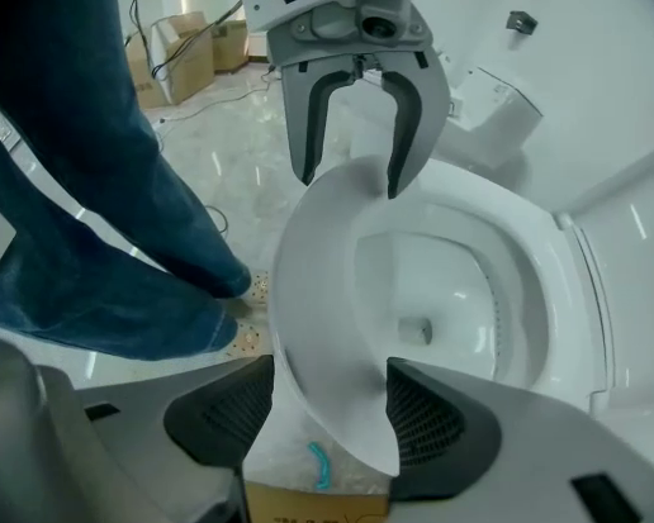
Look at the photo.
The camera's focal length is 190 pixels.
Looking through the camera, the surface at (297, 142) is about 12.6 cm away.
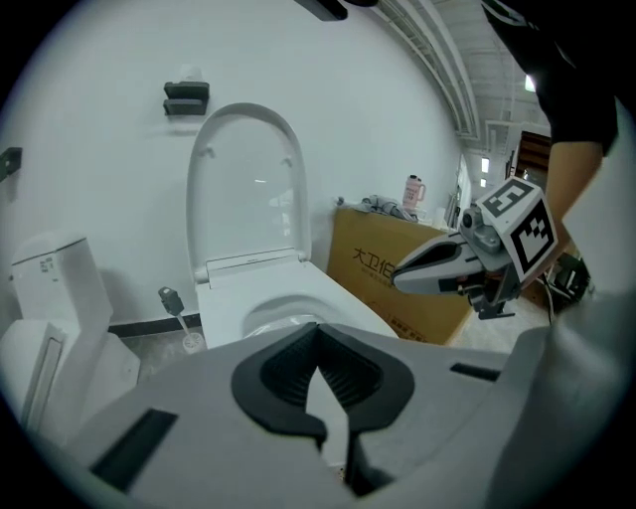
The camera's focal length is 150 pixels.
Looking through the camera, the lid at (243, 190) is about 40.9 cm away.
